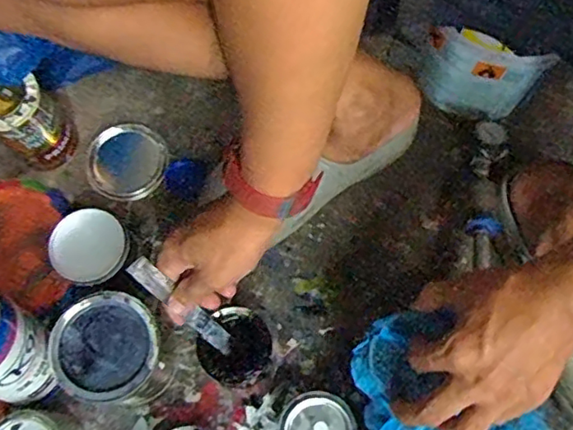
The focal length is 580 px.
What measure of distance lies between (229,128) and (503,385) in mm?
414

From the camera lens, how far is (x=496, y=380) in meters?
0.415

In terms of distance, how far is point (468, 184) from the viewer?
0.676 metres

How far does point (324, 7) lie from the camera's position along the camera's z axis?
0.330 metres

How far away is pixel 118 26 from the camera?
0.384m

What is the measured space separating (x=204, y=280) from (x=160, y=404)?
0.204 m

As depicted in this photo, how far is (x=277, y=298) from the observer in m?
0.656

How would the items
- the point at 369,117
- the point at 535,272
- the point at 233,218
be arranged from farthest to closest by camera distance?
the point at 369,117 > the point at 233,218 > the point at 535,272

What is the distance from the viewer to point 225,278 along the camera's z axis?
1.585 ft

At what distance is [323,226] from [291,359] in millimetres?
156

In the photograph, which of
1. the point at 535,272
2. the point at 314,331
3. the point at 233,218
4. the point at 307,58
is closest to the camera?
the point at 307,58

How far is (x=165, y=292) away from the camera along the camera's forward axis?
526 millimetres

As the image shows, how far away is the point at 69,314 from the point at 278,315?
22.1cm

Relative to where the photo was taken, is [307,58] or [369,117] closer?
[307,58]

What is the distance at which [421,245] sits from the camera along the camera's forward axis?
2.213 ft

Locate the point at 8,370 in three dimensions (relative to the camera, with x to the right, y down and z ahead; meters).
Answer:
(-0.235, 0.131, 0.497)

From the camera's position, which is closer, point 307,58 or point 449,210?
point 307,58

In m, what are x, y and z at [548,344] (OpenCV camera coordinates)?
(0.183, 0.091, 0.407)

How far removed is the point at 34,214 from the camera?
0.672 metres

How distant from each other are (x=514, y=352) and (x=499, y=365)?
1.4 centimetres

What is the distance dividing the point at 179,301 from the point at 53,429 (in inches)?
7.01

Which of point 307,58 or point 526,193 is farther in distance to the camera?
point 526,193

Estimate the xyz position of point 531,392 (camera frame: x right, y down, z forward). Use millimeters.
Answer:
(175, 126, 415)
